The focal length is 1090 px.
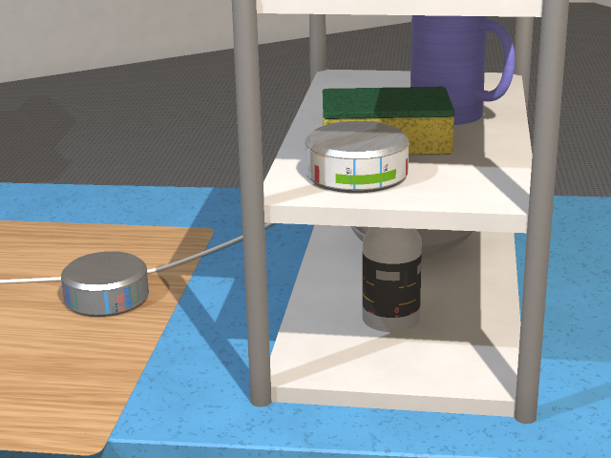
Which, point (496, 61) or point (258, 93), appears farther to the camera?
point (496, 61)

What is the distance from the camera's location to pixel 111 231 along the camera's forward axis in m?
1.26

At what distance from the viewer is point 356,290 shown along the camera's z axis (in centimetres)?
108.4

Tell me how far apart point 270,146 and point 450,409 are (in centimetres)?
262.1

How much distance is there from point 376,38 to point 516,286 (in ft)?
12.30

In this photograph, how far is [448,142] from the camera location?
3.106ft

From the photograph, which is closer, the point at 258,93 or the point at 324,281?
the point at 258,93

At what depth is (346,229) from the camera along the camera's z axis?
1220 mm

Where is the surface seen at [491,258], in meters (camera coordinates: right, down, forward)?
(0.194, 0.030, 1.145)

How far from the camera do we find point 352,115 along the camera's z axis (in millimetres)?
937

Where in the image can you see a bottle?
(391, 279)

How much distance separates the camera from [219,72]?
14.041 ft

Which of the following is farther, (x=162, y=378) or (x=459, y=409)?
(x=162, y=378)

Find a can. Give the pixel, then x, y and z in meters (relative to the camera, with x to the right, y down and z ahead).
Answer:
(105,283), at (-0.194, 0.053, 1.062)

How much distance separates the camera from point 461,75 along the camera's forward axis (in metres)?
1.01

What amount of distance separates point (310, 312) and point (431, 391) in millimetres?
174

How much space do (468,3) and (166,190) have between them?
0.68 meters

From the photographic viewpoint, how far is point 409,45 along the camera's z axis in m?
4.61

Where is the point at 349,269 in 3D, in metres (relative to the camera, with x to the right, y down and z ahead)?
(0.046, 0.042, 1.127)
